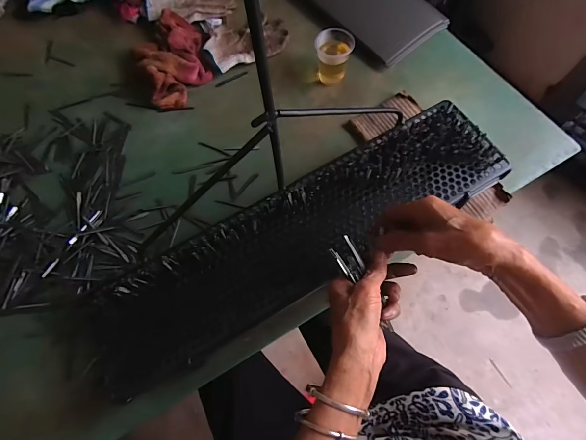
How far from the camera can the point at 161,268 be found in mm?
420

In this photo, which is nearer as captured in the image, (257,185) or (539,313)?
(539,313)

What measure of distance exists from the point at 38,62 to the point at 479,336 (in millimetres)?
1350

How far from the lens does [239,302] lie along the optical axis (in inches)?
16.30

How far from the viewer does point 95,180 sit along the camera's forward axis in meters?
0.55

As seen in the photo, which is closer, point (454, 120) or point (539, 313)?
point (539, 313)

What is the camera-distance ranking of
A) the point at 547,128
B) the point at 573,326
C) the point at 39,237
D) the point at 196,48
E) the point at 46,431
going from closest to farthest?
the point at 573,326 < the point at 46,431 < the point at 39,237 < the point at 547,128 < the point at 196,48

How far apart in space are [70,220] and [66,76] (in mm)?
287

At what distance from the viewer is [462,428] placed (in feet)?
1.35

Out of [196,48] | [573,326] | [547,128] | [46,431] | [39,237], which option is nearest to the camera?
[573,326]

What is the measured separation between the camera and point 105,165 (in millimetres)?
561

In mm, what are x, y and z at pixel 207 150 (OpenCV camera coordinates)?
(-152, -124, 576)

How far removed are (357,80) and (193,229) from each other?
1.361ft

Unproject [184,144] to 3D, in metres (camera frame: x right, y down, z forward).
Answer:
(-0.194, -0.134, 0.578)

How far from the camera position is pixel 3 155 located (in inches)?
21.88

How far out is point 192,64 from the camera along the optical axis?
622mm

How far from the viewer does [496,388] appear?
0.99 m

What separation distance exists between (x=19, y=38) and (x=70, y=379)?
0.71 m

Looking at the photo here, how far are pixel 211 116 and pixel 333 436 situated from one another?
0.53 metres

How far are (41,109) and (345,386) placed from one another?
69.8 centimetres

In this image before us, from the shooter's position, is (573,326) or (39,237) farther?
(39,237)

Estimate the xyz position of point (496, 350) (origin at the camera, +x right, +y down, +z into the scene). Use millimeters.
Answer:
(624, 399, 1004)

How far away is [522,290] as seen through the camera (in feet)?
1.06
